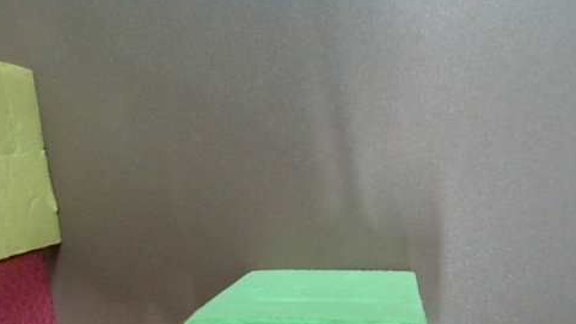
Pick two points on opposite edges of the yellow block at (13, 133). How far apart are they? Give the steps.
Actual size ≈ 6.3 cm
Edge pixels: (13, 66), (13, 254)
Apparent size = 254 - 66 = 188 px
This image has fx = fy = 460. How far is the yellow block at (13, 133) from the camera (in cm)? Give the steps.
Depth = focal length * actual size / apparent size = 460 * 6.3 / 188 = 15.4 cm
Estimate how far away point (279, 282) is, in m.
0.149
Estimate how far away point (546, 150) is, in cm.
16.4
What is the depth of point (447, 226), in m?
0.168
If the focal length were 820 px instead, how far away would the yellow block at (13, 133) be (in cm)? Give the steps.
Depth = focal length * actual size / apparent size = 820 * 6.3 / 188 = 27.5 cm
